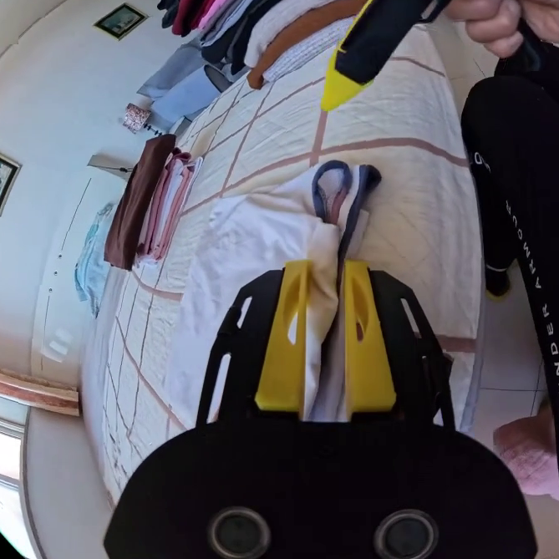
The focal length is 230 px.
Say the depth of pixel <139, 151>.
Approximately 177.9 cm
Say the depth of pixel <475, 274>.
Approximately 15.8 cm
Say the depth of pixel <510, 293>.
Approximately 43.5 cm
